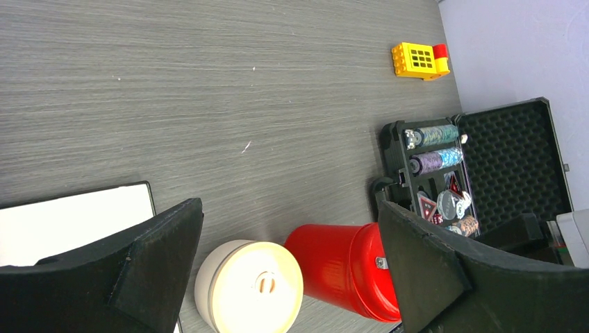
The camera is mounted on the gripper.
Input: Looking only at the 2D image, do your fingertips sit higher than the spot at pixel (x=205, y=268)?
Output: Yes
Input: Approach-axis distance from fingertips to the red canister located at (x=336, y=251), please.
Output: About 6.8 centimeters
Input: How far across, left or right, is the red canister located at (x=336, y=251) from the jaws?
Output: Right 5.2 centimeters
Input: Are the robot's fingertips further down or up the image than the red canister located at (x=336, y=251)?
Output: Up
